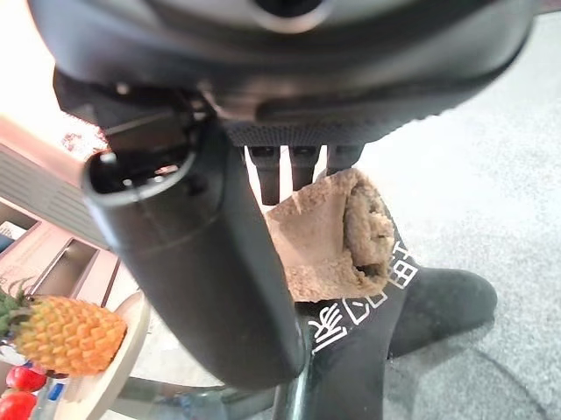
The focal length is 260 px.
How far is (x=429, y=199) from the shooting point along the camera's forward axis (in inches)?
24.93

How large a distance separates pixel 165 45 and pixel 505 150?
735mm

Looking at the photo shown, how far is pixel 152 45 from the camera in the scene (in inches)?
1.74

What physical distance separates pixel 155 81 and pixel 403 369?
0.569 m

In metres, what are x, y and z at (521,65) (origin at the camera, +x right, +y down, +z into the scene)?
(0.617, -0.380, 0.659)

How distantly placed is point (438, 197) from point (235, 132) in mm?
674

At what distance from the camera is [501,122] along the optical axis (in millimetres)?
611

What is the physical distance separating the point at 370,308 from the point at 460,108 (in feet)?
2.653

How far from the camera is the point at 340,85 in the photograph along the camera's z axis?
0.163 feet

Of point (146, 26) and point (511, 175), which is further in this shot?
point (511, 175)

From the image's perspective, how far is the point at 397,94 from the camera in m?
0.052

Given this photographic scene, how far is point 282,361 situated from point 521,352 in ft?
1.503

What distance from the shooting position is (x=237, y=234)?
2.78 inches

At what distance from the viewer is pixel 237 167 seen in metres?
0.069

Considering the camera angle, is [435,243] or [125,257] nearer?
[125,257]

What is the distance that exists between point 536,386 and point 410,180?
497 mm

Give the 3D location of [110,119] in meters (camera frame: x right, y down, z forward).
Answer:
(-0.034, -0.020, 0.055)

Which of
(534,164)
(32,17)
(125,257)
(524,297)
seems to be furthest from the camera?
(534,164)

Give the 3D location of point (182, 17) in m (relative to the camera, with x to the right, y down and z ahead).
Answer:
(-0.014, -0.030, 0.041)

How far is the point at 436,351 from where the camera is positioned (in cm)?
44.8

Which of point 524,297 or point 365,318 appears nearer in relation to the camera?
point 365,318

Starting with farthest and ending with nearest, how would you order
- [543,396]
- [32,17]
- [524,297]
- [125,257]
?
[524,297], [543,396], [125,257], [32,17]

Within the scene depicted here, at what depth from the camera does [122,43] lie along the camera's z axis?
0.144ft
